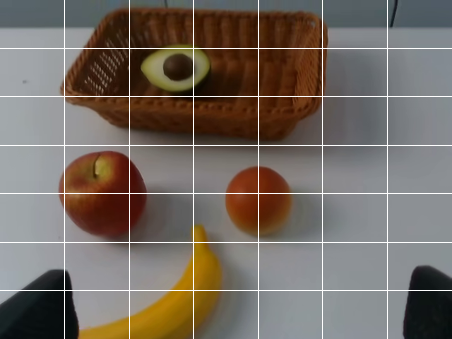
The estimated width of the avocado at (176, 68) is 9.0 centimetres.
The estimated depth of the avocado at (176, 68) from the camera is 53.9 centimetres.
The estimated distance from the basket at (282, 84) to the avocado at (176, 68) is 13.9 centimetres.
